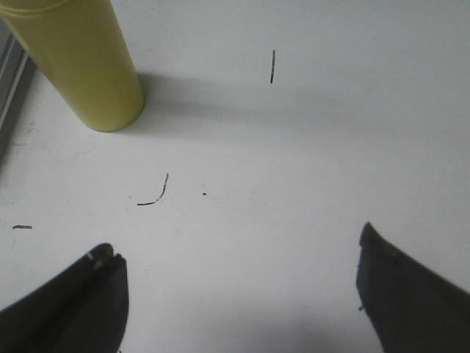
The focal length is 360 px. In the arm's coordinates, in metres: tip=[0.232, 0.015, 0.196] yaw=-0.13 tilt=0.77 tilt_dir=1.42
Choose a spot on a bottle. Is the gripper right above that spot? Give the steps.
Bottle: at (84, 62)
Where the gripper would land: (237, 301)
Error right in the image ≈ -0.097 m
Error up in the image ≈ 0.142 m
Image right, in the arm's axes = (cos(yaw), sin(yaw)) = (cos(-0.13), sin(-0.13)) = (0.992, -0.130)
Image up, in the arm's axes = (-sin(yaw), cos(yaw)) = (0.130, 0.992)
Move = error right × image right + error up × image up = -0.097 × (0.992, -0.130) + 0.142 × (0.130, 0.992) = (-0.078, 0.153) m
Target = tip + move = (0.232, 0.015) + (-0.078, 0.153) = (0.154, 0.168) m
Length of the move = √((-0.078)² + 0.153²) = 0.172 m
Lined up (within 0.02 m)? 0.172 ≥ 0.02, so no
